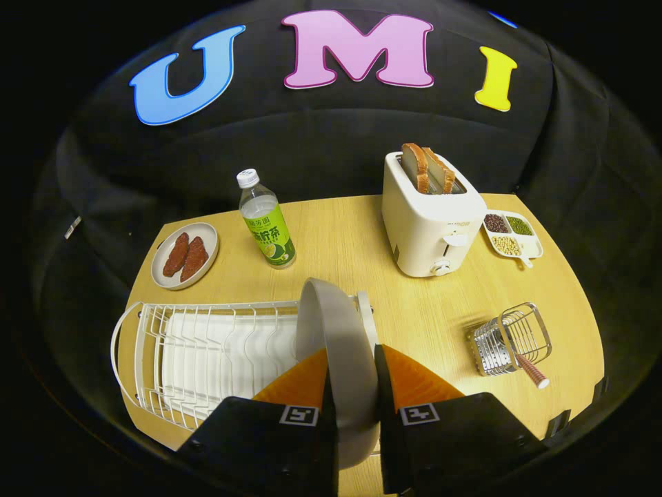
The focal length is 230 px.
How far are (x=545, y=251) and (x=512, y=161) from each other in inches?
17.92

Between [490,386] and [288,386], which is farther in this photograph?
[490,386]

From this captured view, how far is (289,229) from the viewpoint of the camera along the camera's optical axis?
49.5 cm

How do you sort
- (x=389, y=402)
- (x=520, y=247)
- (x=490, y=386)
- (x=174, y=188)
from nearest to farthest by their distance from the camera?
1. (x=389, y=402)
2. (x=490, y=386)
3. (x=520, y=247)
4. (x=174, y=188)

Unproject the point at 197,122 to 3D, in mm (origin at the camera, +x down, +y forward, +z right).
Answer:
(-330, 366, -318)

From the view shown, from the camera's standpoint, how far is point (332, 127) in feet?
1.462

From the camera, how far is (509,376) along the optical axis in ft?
0.708

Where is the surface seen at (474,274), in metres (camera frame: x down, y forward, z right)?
(0.055, 0.366, 0.271)

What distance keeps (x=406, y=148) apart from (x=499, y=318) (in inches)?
12.27

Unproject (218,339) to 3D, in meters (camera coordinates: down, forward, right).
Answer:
(0.170, 0.315, -0.194)

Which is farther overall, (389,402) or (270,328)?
(270,328)

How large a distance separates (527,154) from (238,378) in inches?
44.47

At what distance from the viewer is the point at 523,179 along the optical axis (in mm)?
648

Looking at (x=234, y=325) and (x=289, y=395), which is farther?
(x=234, y=325)

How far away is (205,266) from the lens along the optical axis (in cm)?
40.5

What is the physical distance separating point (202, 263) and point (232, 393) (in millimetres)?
291

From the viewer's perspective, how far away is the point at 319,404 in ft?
0.238

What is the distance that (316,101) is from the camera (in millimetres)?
385

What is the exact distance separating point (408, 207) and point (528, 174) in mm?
826

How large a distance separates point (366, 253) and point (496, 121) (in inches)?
24.42

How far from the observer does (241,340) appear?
0.313 metres

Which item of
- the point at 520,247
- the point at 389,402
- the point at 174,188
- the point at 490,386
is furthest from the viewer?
the point at 174,188

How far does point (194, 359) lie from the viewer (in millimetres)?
291
